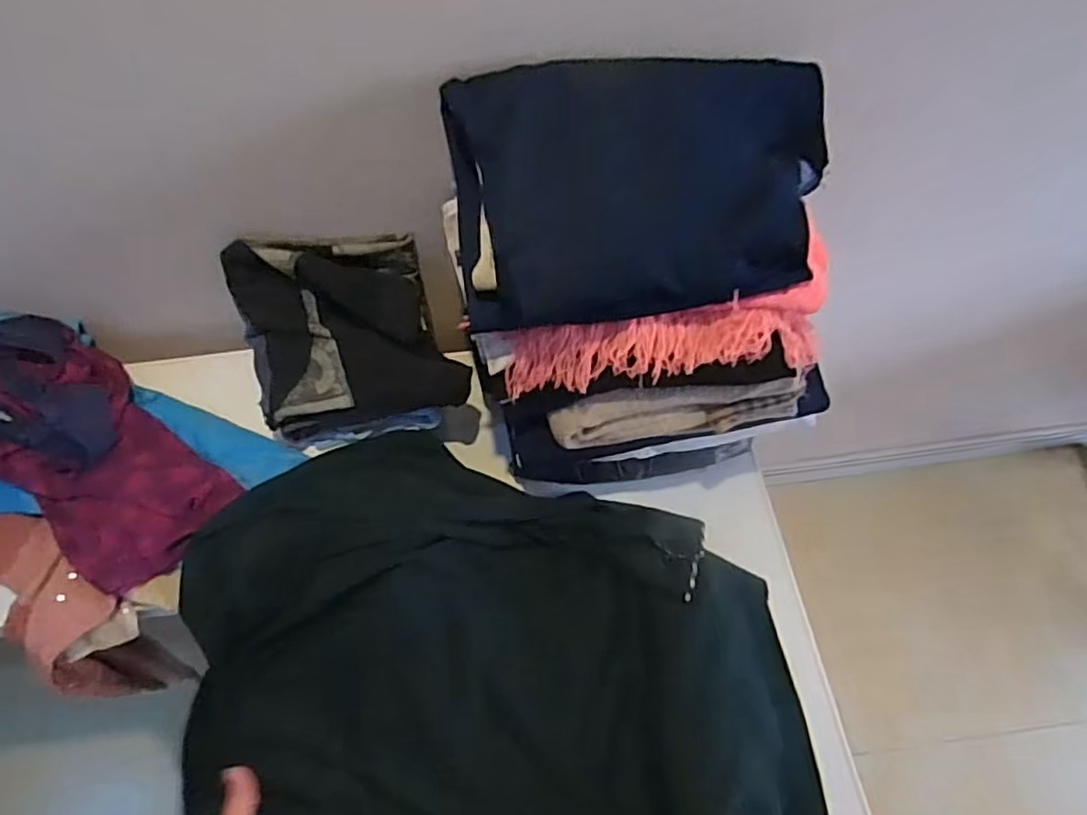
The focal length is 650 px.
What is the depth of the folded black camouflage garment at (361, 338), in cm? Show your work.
Edge pixels: (255, 369), (470, 369)
Physical size ~ 23.3 cm
Apparent size = 470 - 255 = 215 px
Depth = focal length * physical size / apparent size = 650 * 23.3 / 215 = 70.4 cm
